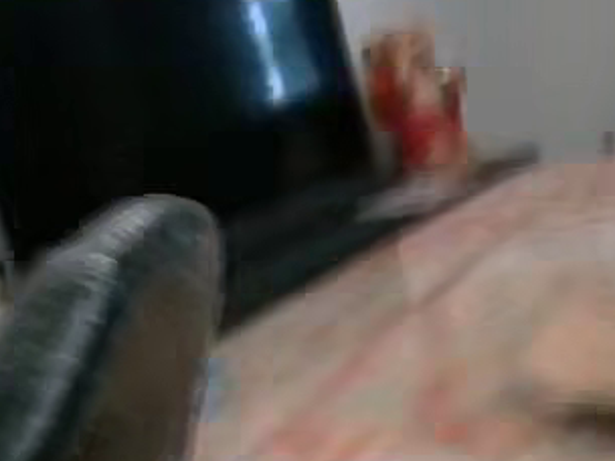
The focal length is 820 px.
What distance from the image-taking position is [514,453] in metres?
0.359

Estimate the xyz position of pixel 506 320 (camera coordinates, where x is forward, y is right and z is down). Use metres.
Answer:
(0.534, 0.132, 0.060)

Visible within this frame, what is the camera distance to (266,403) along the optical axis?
506mm

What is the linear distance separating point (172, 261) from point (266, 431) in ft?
1.303

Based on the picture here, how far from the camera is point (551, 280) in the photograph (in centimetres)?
59.0

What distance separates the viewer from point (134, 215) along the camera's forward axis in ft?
0.282

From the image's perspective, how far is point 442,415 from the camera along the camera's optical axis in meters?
0.419

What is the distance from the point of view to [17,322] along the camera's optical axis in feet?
0.221

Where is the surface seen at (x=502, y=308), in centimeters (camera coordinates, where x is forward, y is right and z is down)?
(55.9, 13.5, 5.4)

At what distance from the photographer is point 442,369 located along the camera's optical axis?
48.2 cm

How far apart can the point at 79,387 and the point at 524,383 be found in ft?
1.173

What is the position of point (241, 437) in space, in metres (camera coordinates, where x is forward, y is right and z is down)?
(0.464, -0.037, 0.117)

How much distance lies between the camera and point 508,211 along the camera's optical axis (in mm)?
856

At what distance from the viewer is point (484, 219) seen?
2.762ft
